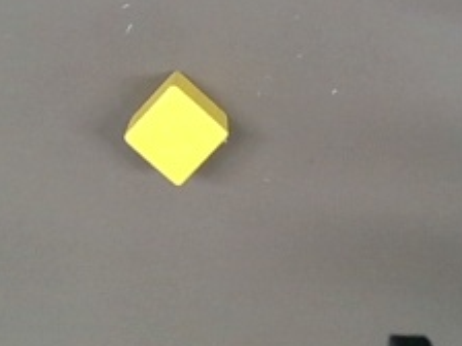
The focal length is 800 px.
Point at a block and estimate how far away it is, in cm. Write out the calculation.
Position in the image: (178, 128)
Opposite edges: (148, 101), (207, 157)
Span in the image = sqrt((207 - 148)^2 + (157 - 101)^2) = 81 px
Real span: about 5.2 cm
Distance from the camera = focal length * real span / span in the image = 800 * 5.2 / 81 = 51.4 cm
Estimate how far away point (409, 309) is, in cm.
58.5
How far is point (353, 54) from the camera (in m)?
0.552
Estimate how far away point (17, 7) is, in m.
0.550
